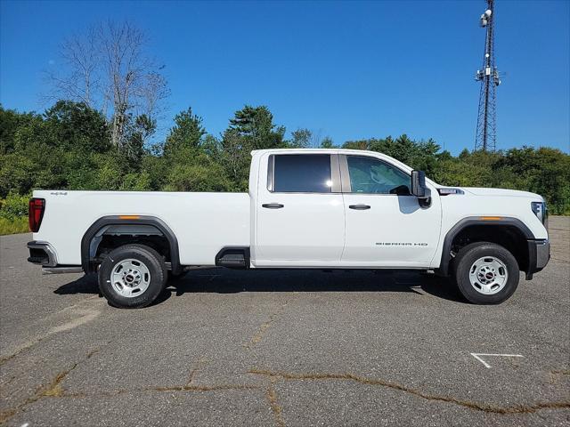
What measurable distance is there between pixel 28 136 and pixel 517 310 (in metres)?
28.9

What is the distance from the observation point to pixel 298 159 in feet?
17.4

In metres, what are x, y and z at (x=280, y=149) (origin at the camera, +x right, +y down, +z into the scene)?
(-0.07, -0.90, 5.46)

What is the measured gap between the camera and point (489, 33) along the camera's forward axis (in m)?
35.2

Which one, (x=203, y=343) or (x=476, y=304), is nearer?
(x=203, y=343)

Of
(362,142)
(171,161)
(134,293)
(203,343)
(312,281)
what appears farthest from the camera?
(362,142)

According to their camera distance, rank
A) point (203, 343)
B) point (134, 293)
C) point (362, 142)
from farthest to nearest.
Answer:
point (362, 142) > point (134, 293) > point (203, 343)

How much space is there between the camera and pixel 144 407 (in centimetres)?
273

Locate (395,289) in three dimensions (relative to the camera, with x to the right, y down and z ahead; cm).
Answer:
(173, 119, 600)

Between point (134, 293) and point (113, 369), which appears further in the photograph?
point (134, 293)

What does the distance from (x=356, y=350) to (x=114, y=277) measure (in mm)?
3192

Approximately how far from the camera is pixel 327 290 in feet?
19.4

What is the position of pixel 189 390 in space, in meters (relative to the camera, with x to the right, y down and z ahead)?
(-0.74, 1.36, 2.96)

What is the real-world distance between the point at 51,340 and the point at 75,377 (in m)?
1.07

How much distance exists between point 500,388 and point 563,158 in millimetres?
35256

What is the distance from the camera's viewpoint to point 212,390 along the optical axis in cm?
295

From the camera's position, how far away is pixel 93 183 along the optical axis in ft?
66.9

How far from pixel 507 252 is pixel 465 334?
1590 millimetres

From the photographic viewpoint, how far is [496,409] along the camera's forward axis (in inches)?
107

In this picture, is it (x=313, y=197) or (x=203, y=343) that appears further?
(x=313, y=197)

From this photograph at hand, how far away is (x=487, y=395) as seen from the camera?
291cm

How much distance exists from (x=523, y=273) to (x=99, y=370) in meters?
6.98

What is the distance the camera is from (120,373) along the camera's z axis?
3.24 m
